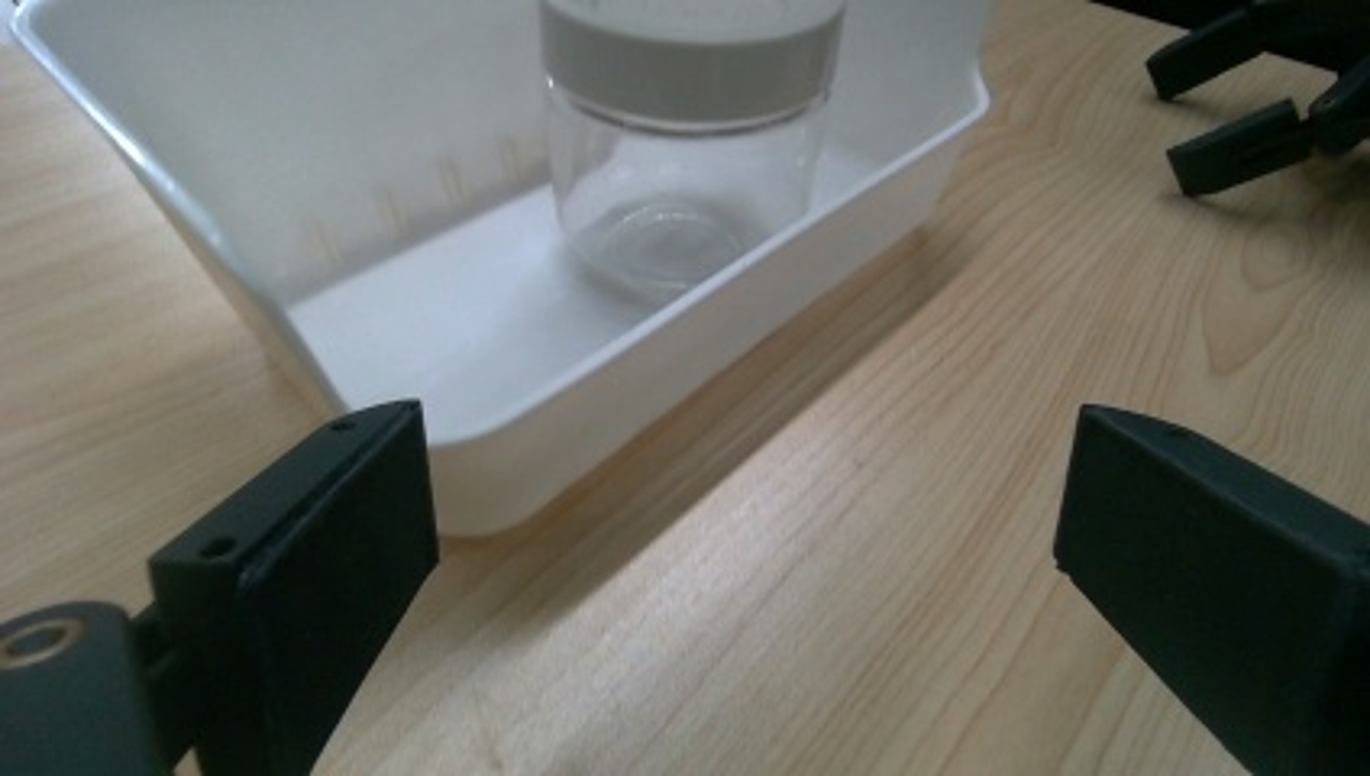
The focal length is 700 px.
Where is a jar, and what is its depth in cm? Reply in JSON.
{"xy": [689, 147], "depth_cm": 17.0}
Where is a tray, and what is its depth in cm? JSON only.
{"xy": [531, 438], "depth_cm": 14.3}
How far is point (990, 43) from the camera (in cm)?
38.7
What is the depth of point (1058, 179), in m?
0.296
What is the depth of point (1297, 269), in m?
0.259
